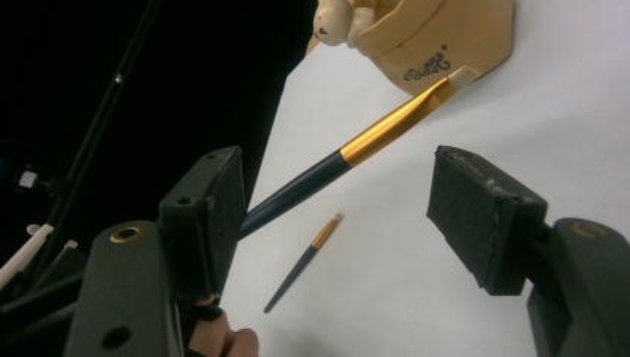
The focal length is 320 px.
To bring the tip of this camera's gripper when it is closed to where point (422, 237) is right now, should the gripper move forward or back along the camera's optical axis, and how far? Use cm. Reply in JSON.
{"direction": "forward", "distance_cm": 8.7}

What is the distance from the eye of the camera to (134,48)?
1.057m

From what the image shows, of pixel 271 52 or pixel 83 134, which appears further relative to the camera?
pixel 271 52

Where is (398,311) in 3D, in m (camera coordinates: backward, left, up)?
(-0.195, -0.051, -0.081)

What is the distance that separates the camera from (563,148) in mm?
145

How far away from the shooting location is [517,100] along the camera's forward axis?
0.174 meters

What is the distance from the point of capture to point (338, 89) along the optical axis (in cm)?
39.0

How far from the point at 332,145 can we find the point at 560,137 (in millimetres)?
225

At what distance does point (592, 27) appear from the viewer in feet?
0.502

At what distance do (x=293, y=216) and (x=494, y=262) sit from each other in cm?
30.4

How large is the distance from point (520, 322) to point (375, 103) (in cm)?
21.5

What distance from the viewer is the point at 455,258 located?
174mm

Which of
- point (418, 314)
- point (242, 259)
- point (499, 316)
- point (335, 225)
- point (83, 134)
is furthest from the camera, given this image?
point (83, 134)

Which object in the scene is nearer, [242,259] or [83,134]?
[242,259]

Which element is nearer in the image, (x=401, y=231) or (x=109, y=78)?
(x=401, y=231)

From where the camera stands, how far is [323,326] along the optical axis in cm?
25.5

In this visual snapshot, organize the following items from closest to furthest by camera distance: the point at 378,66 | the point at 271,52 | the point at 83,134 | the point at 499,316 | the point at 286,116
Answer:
the point at 499,316, the point at 378,66, the point at 286,116, the point at 83,134, the point at 271,52

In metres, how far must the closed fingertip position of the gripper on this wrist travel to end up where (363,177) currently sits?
0.168

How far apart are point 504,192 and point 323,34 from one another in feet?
0.510

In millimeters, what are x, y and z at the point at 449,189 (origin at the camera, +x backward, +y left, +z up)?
(-95, -40, -3)

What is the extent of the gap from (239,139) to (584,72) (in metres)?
1.128

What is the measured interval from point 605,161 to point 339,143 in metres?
0.228

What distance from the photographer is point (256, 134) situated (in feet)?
4.032

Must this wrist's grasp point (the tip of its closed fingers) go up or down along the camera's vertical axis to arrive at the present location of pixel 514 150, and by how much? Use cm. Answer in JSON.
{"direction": "up", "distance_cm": 2.1}

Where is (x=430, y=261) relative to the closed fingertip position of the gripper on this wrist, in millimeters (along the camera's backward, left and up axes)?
(-76, -59, -42)

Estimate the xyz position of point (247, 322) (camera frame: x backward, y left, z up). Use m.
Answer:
(-0.382, 0.079, -0.170)

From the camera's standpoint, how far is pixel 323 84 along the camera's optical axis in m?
0.441
